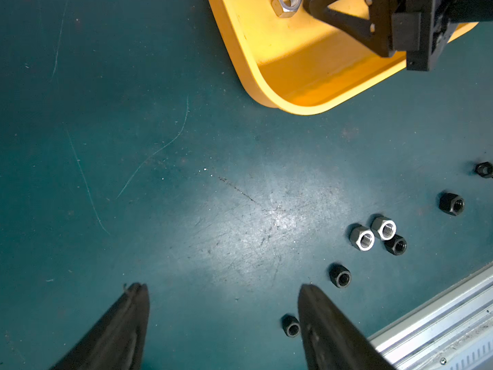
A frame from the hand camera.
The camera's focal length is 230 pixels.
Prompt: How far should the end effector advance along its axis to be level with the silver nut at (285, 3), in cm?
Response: Approximately 20.1 cm

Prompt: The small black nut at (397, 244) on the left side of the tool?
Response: No

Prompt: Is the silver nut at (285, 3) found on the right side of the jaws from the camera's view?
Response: Yes

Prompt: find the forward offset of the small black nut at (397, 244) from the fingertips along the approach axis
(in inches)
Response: Approximately 6.2 in

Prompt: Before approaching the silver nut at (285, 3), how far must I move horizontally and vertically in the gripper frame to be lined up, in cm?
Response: Right 6.0 cm and up 11.9 cm

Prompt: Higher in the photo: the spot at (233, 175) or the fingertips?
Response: The spot at (233, 175)

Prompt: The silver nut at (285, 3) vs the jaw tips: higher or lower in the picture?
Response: Higher

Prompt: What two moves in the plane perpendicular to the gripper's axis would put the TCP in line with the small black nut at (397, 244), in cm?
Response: Right 22.1 cm and down 12.6 cm

